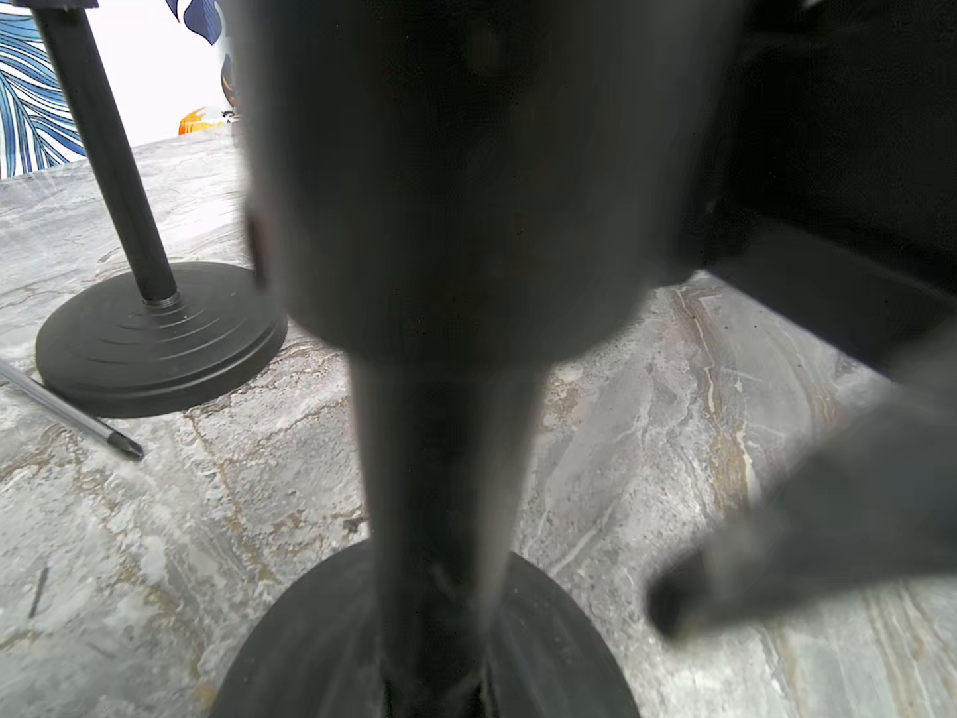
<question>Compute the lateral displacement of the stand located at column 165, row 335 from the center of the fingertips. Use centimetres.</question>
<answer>12.8 centimetres to the left</answer>
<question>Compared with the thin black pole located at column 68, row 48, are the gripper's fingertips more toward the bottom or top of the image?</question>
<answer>Bottom</answer>
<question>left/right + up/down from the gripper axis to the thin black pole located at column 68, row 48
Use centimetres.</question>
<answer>12.8 centimetres to the left / 11.3 centimetres up</answer>
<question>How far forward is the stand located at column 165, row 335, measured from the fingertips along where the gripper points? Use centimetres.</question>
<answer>Roughly 13.3 centimetres</answer>
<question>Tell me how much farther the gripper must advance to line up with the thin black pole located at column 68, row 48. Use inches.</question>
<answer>Roughly 4.9 inches</answer>
